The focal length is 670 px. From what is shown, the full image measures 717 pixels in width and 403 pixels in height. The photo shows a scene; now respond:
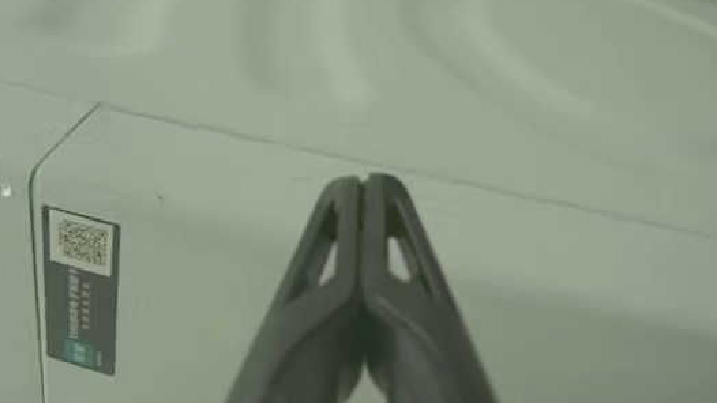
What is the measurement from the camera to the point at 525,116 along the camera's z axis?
0.248m

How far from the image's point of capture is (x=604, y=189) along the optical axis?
220mm

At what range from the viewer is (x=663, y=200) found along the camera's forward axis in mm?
221

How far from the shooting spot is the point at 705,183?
23.5 centimetres

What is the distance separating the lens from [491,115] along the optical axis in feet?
0.802

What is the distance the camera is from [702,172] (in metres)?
0.242

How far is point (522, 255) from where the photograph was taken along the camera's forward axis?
18.6 cm

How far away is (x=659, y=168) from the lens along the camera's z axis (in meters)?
0.237

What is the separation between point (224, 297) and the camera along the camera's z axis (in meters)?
0.192
